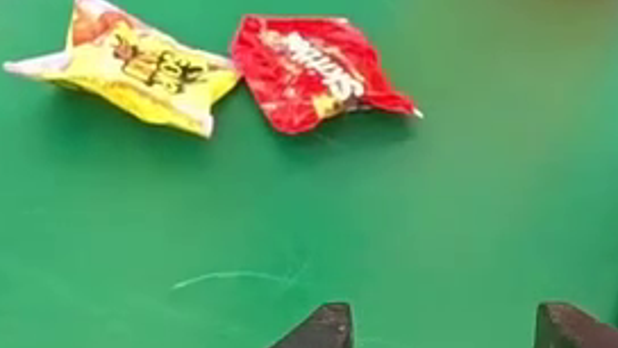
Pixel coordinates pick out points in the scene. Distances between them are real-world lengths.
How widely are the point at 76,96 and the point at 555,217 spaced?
20.3 cm

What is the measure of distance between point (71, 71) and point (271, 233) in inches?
3.66

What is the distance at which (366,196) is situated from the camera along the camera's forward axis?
293 mm

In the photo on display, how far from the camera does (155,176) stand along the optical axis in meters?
0.281

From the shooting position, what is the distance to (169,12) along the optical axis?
351 millimetres

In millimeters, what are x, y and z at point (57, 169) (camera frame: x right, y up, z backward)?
(-92, 1, -275)

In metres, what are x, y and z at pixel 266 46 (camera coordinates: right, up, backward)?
(-0.018, 0.057, -0.335)

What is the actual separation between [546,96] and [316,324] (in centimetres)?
29.4

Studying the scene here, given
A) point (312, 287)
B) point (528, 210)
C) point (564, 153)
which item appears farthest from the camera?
point (564, 153)

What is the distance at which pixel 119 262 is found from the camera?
0.252 metres

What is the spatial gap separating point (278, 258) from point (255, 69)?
0.311 feet

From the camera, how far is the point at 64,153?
0.281m

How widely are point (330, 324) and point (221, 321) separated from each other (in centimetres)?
15.4

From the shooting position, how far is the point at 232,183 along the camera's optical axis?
28.5 centimetres

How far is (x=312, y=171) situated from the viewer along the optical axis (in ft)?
0.977

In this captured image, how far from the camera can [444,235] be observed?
11.30 inches

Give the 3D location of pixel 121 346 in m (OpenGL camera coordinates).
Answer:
(-0.058, -0.054, -0.231)

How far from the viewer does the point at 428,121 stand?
332 mm

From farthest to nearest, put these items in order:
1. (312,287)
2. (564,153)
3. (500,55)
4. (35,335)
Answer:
(500,55)
(564,153)
(312,287)
(35,335)

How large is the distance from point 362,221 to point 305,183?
28 millimetres

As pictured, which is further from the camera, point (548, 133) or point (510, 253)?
point (548, 133)

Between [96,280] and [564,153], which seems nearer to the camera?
[96,280]

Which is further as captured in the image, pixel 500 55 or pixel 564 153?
pixel 500 55
